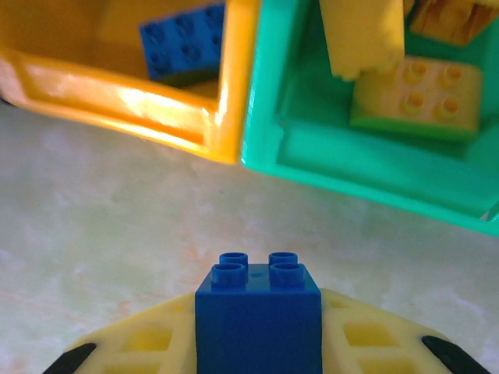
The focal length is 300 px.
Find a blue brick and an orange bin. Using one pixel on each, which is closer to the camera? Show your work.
Blue brick: at (257, 312), depth ≈ 7.5 cm
Orange bin: at (118, 93), depth ≈ 13.2 cm
Compare the depths: 7.5 < 13.2
Closer to the camera: blue brick
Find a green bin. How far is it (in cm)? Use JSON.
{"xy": [312, 155], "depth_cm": 12.5}
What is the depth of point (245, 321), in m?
0.075
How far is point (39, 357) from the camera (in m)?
0.163
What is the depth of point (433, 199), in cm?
12.4
